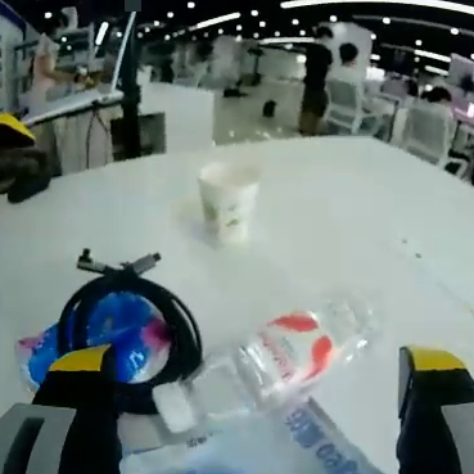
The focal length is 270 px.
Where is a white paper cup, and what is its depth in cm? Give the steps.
Position in the image: (230, 225)
Opposite edges: (228, 163), (228, 243)
Apparent span = 243 - 163 = 80 px
Actual span ~ 9.5 cm
Distance from the camera = focal length * actual span / apparent span = 270 * 9.5 / 80 = 32.1 cm
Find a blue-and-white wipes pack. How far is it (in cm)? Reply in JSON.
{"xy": [290, 448], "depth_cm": 13.1}
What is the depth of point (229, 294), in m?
0.254
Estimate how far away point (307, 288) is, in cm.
26.8
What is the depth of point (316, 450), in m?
0.128
